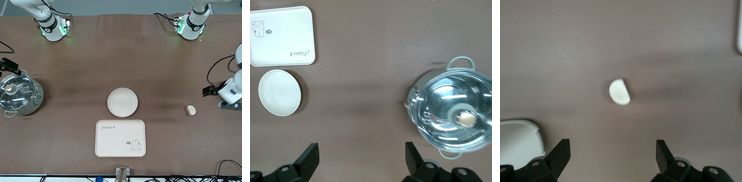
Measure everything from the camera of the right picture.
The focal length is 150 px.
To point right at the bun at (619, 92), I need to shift 4 mm to the right and 46 mm up.
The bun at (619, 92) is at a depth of 358 mm.
